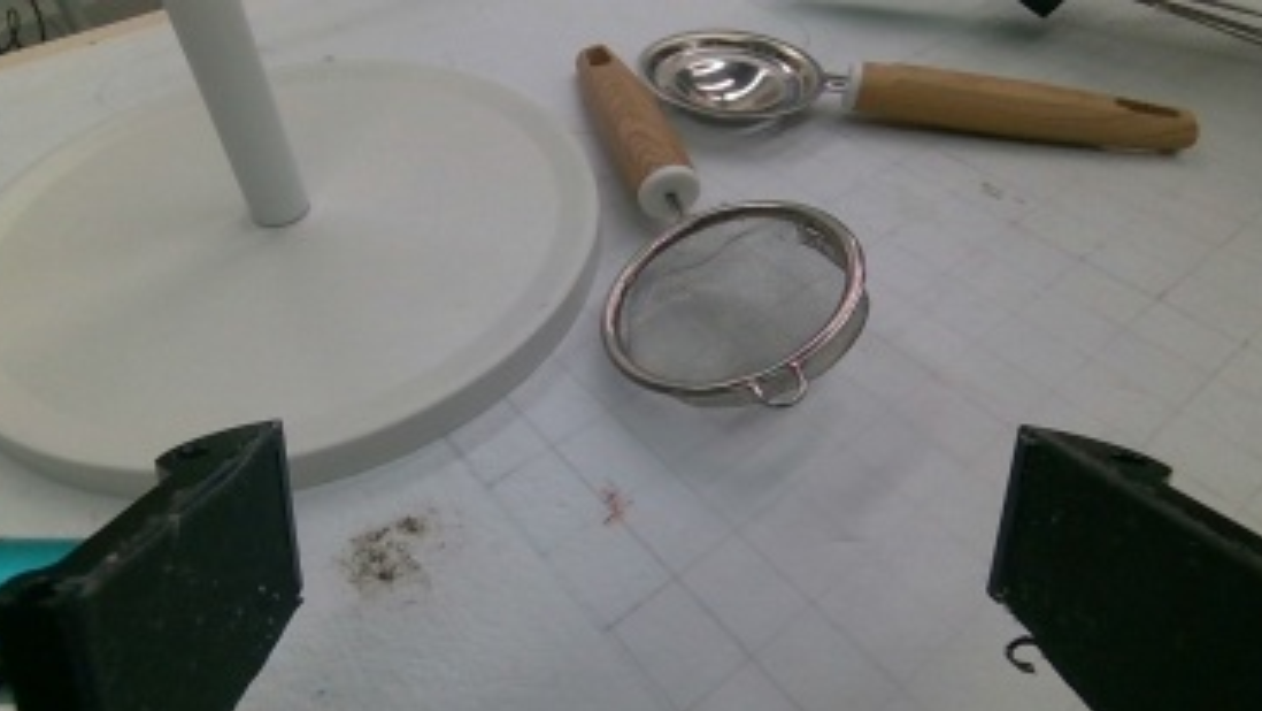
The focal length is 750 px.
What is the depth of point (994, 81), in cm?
27.6
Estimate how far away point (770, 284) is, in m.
0.233
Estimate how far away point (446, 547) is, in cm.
17.6
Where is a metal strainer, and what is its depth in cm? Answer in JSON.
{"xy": [739, 302], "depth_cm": 22.9}
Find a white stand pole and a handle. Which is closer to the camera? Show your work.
White stand pole: at (270, 198), depth ≈ 23.2 cm
Handle: at (922, 94), depth ≈ 27.6 cm
Comparison: 23.2 < 27.6
Closer: white stand pole
